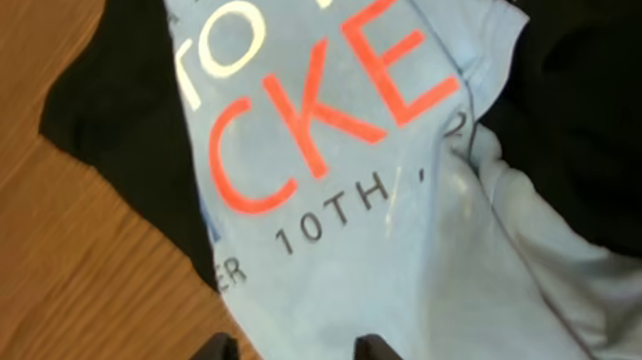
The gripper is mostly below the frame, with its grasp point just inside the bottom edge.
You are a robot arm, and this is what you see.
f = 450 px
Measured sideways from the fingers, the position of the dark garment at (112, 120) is 12 centimeters to the left.
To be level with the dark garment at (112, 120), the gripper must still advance 21 centimeters.
